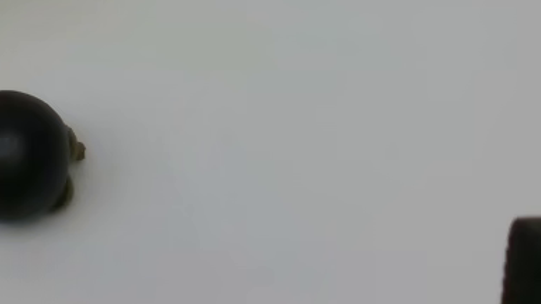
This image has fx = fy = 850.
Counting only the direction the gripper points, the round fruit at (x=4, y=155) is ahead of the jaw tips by 9.5 inches.
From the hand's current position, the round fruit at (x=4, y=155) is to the left.
